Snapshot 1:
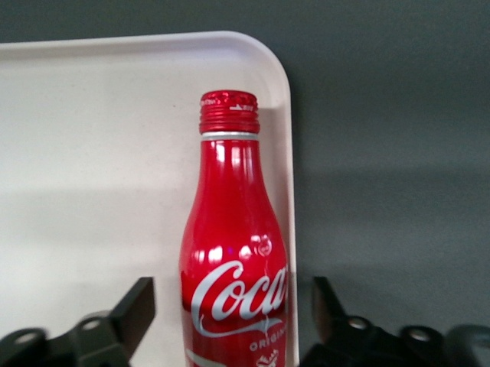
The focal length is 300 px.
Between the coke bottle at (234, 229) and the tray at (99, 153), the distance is 101 millimetres.
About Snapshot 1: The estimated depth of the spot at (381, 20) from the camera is 168 millimetres.
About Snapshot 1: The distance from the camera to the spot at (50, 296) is 179 millimetres.
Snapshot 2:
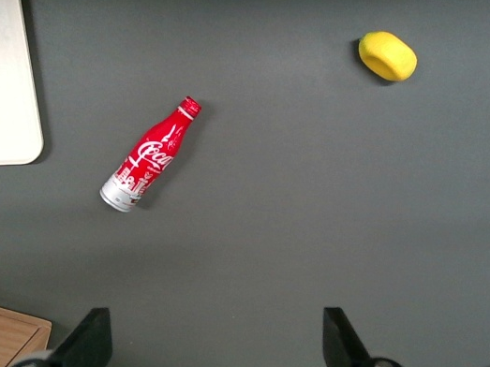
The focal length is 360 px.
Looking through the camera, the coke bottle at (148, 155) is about 487 millimetres away.
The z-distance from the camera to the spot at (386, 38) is 486 millimetres.
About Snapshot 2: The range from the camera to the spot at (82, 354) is 113 millimetres.
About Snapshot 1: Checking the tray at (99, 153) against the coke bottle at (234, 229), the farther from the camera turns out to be the tray.
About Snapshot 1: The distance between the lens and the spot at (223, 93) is 132 millimetres.
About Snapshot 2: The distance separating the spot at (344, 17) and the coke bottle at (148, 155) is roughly 338 millimetres.
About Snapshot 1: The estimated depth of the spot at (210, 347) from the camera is 129 millimetres.
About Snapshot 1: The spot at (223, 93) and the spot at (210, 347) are 113 millimetres apart.
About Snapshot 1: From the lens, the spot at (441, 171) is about 171 millimetres away.
